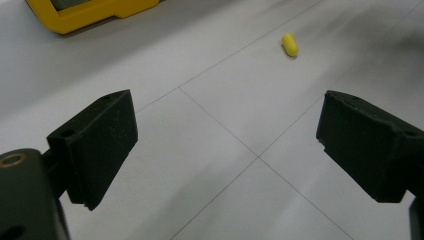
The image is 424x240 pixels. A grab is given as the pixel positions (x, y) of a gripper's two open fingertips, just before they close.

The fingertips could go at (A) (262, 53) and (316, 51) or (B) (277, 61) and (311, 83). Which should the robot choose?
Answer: A

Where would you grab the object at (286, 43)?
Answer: [[274, 51], [302, 48]]

